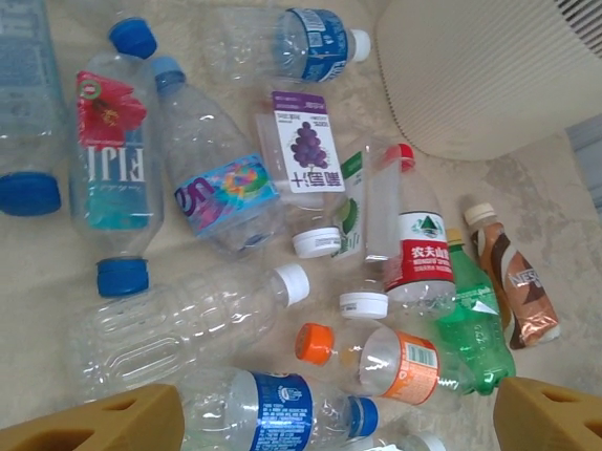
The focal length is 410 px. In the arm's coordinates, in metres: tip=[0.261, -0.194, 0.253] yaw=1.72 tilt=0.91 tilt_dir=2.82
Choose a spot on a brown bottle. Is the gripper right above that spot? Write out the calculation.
Brown bottle: pixel (530, 320)
Where the gripper would land: (167, 389)
Gap right in the picture ≈ 0.336 m
Gap up in the picture ≈ 0.068 m
Picture right, in the arm's axes = (cos(yaw), sin(yaw)) = (cos(1.72), sin(1.72)) = (-0.149, 0.989)
Picture up, in the arm's axes = (-sin(yaw), cos(yaw)) = (-0.989, -0.149)
Move = gap right * picture right + gap up * picture up = 0.336 * (-0.149, 0.989) + 0.068 * (-0.989, -0.149) = (-0.117, 0.322) m
New position = tip + move = (0.261, -0.194) + (-0.117, 0.322) = (0.144, 0.128) m
Distance to move = sqrt((-0.117)^2 + 0.322^2) = 0.343 m
Lined up (within 0.02 m)? 0.343 >= 0.02, so no
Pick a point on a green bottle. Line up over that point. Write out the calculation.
Green bottle: pixel (472, 333)
Where the gripper would land: (167, 389)
Gap right in the picture ≈ 0.254 m
Gap up in the picture ≈ 0.051 m
Picture right, in the arm's axes = (cos(yaw), sin(yaw)) = (cos(1.72), sin(1.72)) = (-0.149, 0.989)
Picture up, in the arm's axes = (-sin(yaw), cos(yaw)) = (-0.989, -0.149)
Move = gap right * picture right + gap up * picture up = 0.254 * (-0.149, 0.989) + 0.051 * (-0.989, -0.149) = (-0.088, 0.244) m
New position = tip + move = (0.261, -0.194) + (-0.088, 0.244) = (0.173, 0.050) m
Distance to move = sqrt((-0.088)^2 + 0.244^2) = 0.259 m
Lined up already (within 0.02 m)? 0.259 >= 0.02, so no
